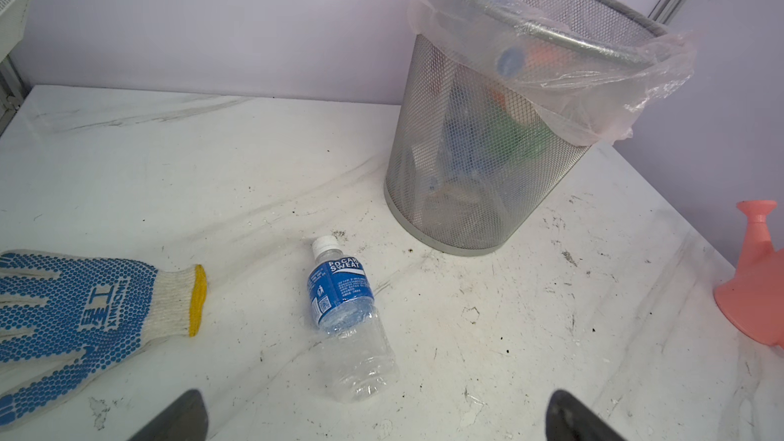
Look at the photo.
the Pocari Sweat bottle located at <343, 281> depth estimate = 33.4 cm
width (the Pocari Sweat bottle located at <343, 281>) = 6.1 cm
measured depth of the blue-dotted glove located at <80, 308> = 32.2 cm
